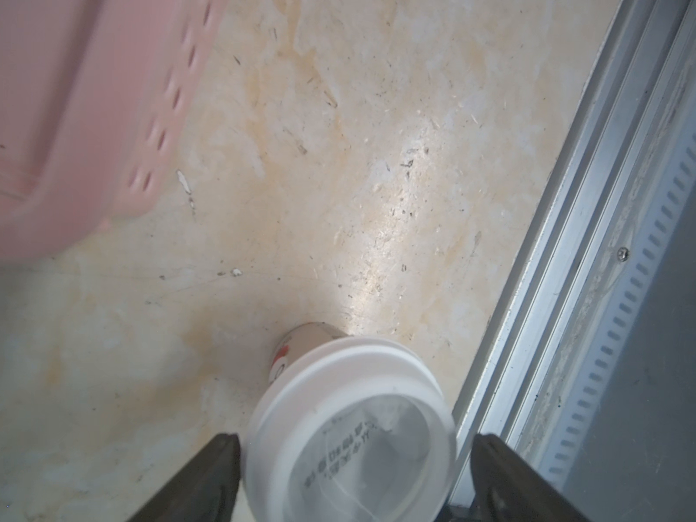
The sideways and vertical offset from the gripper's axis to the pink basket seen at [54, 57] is 11 centimeters left and 11 centimeters up.
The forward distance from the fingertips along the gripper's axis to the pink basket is 7 centimeters.
